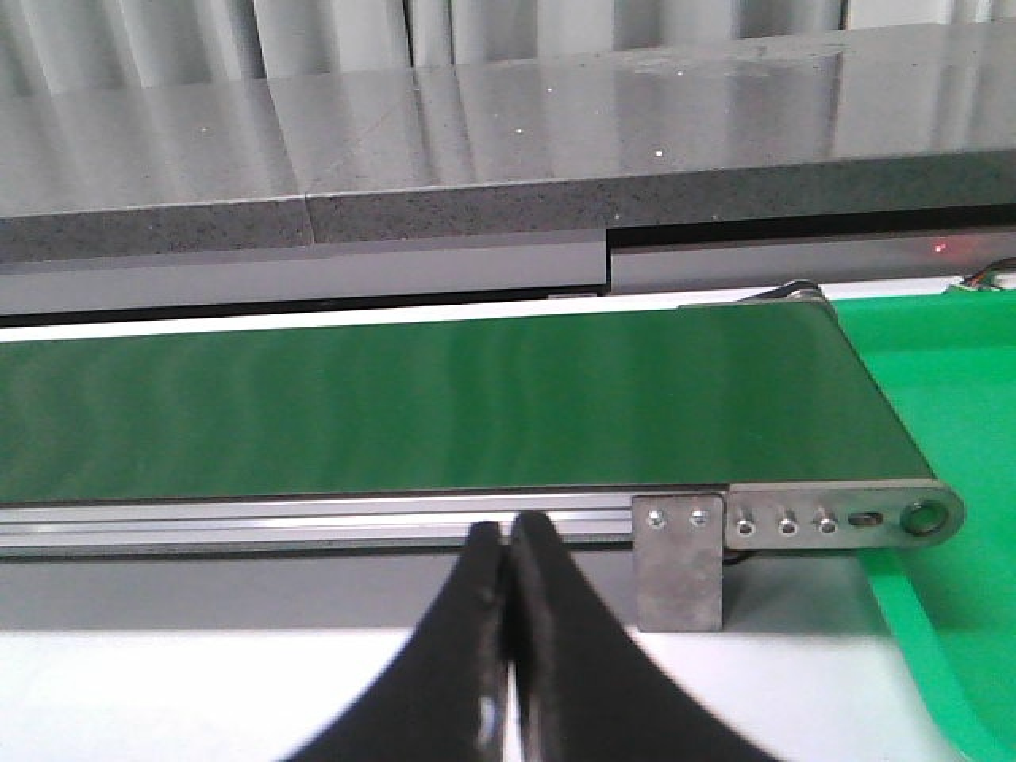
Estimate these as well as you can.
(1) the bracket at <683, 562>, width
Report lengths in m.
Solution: Roughly 0.03 m
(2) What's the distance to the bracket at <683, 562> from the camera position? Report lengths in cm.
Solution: Roughly 30 cm
